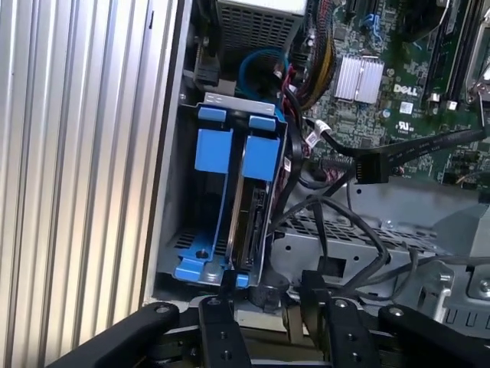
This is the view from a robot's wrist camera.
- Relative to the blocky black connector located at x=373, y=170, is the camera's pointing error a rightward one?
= no
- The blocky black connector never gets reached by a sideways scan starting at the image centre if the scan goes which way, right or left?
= left
